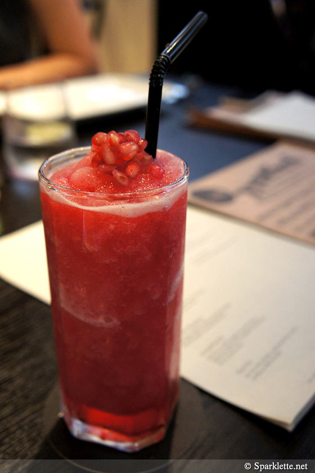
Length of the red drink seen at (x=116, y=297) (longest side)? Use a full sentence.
In the real world, the longest dimension of the red drink seen at (x=116, y=297) is about 152 mm.
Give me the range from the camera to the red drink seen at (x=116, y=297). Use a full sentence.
The red drink seen at (x=116, y=297) is at a depth of 334 mm.
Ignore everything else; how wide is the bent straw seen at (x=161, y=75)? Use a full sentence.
Measured across, the bent straw seen at (x=161, y=75) comes to 7 mm.
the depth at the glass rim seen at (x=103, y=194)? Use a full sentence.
The range from the camera to the glass rim seen at (x=103, y=194) is 315 mm.
